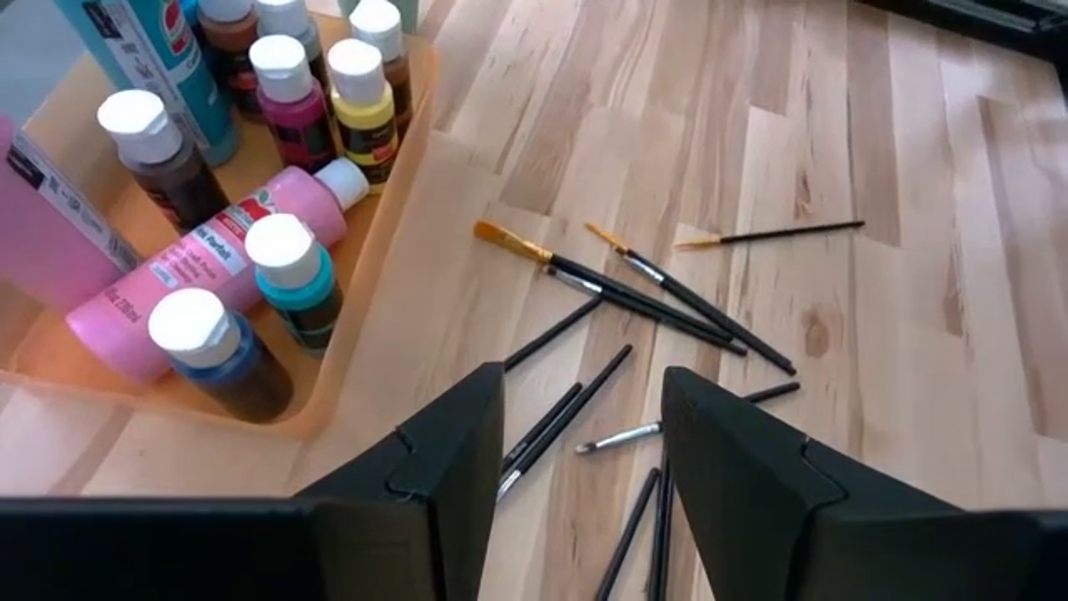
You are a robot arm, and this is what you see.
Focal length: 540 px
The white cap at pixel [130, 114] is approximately 1.0 inches in width.
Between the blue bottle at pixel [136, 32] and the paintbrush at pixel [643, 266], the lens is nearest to the blue bottle.
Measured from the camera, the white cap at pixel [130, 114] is 9.6 inches away.
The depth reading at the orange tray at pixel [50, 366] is 11.2 inches.
